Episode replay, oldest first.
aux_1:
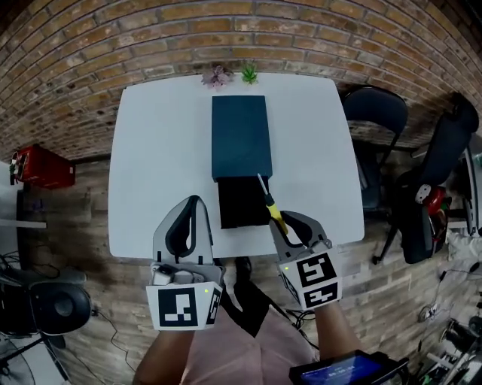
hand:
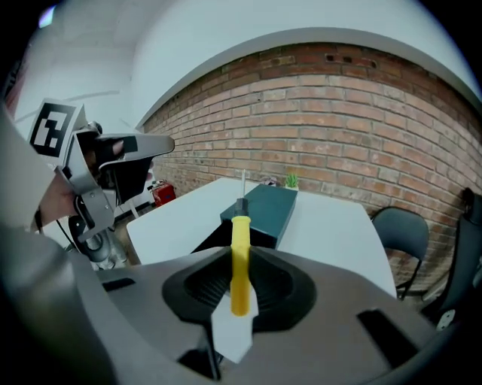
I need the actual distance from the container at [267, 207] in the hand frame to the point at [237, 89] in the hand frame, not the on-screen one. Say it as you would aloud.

Sixty-one centimetres

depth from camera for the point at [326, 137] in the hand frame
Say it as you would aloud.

Thirty-seven centimetres

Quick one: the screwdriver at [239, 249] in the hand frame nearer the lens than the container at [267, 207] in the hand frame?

Yes

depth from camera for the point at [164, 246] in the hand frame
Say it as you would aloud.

Twenty-five centimetres

